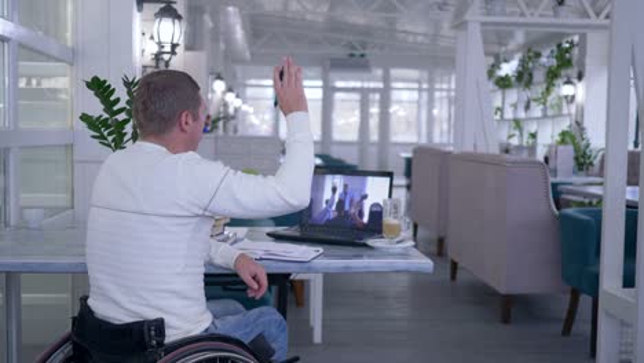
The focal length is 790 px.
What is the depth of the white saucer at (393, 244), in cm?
269.7
